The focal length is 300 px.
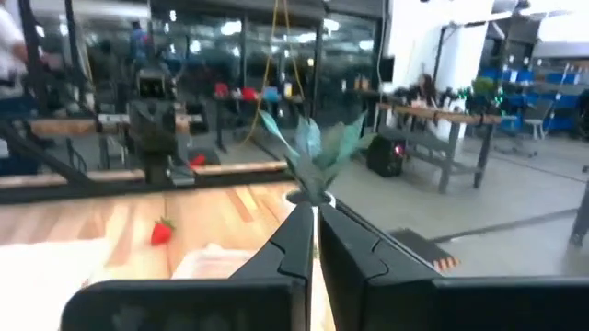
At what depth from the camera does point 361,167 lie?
4.315 meters

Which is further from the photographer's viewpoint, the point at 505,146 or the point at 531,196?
the point at 505,146

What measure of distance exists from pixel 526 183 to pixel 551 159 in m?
1.643

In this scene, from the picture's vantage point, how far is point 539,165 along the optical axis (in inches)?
196.66

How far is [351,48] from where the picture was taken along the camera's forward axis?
4726 millimetres

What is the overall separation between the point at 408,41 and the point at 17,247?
16.688 feet

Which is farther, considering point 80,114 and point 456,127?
point 456,127

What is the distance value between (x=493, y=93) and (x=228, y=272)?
4901 mm

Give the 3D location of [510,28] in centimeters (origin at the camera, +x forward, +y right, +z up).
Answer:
(452.3, 331.8, 207.7)

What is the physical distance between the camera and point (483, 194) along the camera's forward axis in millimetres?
3673

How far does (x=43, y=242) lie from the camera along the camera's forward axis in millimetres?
484

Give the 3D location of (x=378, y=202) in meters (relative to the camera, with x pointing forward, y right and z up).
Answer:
(3.193, 0.914, -0.402)

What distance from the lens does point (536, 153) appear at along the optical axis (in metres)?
5.412

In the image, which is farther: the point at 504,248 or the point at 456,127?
the point at 456,127

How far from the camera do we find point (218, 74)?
4480 millimetres

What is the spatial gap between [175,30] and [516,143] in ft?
19.761

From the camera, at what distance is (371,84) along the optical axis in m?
4.967
